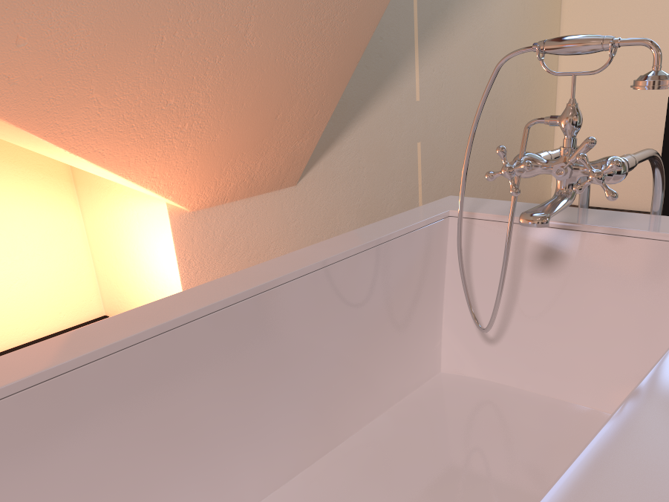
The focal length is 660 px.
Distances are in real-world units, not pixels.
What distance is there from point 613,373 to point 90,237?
1.91 metres

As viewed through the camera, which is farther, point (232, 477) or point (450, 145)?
point (450, 145)

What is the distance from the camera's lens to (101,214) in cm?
239

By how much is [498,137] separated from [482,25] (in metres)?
0.62

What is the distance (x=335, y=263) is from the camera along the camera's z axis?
4.07ft

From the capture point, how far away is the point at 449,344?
155cm

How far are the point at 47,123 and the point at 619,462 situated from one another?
1.39 meters

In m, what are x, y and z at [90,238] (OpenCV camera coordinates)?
(-0.91, -0.05, 2.49)

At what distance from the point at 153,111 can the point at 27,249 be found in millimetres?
953

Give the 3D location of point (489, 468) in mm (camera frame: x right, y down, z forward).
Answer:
(282, 396, 1171)

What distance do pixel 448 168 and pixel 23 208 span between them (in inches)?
78.3

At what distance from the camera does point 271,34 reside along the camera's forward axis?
1805 millimetres

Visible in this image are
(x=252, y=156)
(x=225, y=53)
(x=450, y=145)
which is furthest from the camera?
(x=450, y=145)

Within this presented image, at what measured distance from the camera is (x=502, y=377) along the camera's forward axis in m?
1.47

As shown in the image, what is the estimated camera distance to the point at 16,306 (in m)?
2.35

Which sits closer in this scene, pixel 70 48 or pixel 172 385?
pixel 172 385

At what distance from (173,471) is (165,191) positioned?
115cm

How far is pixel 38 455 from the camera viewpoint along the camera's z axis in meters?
0.84

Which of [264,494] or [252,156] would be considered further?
[252,156]

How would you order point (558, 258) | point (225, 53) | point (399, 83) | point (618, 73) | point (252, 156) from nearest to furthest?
point (558, 258) < point (225, 53) < point (252, 156) < point (399, 83) < point (618, 73)

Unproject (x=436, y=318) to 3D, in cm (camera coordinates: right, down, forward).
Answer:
(24, 16, 155)

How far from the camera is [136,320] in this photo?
975mm

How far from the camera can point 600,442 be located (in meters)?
0.60
